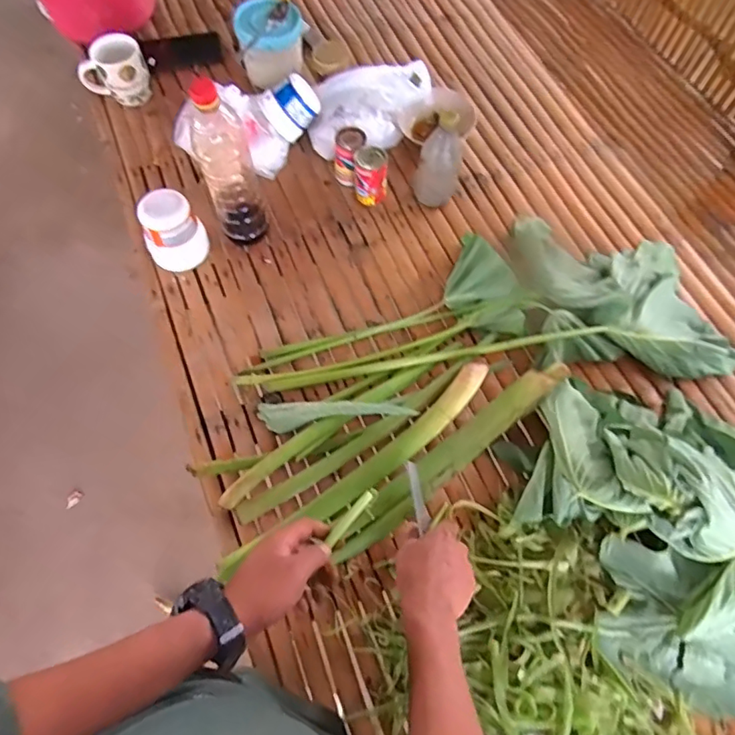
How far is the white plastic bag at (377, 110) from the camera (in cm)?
95.7
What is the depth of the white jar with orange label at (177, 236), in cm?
84.7
